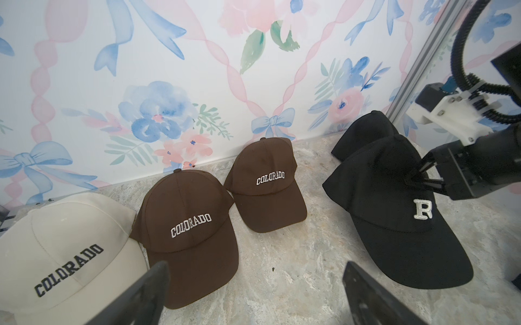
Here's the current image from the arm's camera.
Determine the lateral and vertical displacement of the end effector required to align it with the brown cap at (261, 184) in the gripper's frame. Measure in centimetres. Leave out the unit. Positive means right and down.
(1.1, 14.1)
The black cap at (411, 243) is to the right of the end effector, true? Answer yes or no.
Yes.
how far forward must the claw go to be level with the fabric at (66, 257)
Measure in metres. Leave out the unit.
0.121
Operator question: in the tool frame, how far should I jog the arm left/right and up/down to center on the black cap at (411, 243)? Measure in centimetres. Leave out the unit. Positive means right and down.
(25.0, 15.0)
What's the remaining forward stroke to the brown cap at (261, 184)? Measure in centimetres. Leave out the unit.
29.5
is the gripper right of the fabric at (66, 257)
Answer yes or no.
Yes.
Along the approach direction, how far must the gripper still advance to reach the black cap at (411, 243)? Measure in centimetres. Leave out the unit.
14.6
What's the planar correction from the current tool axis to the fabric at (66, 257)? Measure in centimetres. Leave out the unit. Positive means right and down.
(-28.5, 15.0)
